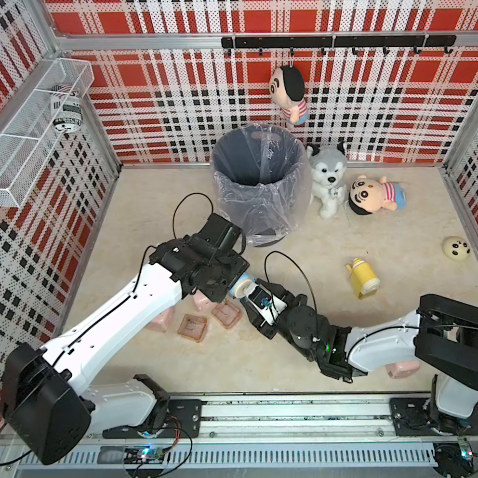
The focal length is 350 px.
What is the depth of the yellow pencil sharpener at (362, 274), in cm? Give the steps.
Opposite edges: (357, 257), (368, 292)
Physical size ≈ 8.9 cm
Size in the image = √((368 − 357)² + (292 − 257)²) = 37 px
Depth = focal length × physical size / size in the image = 350 × 8.9 / 37 = 84.2 cm
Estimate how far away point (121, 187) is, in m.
1.206
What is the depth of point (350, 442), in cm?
73.0
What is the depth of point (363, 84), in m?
1.050
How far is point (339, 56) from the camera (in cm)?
97.5
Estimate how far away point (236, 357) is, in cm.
84.0
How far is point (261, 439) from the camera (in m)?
0.733
